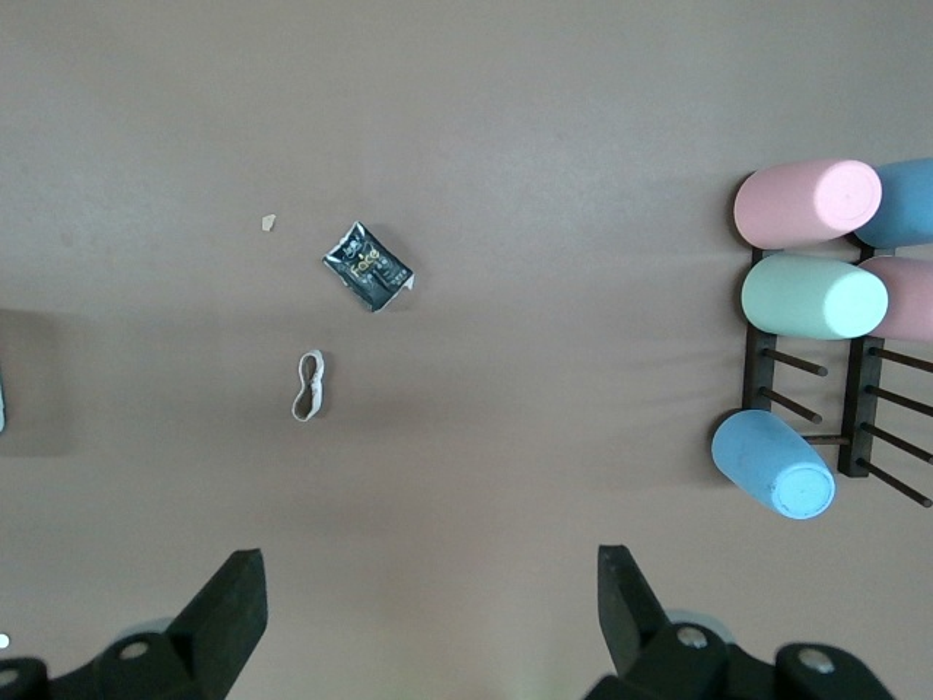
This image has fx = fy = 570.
<question>Which vertical edge of the frame is the closest one to the dark rack at column 857, row 409, right or left?</question>
<answer>Right</answer>
<question>Does the left half of the photo contain more or less of the dark rack at column 857, row 409 than the right half?</question>
<answer>Less</answer>
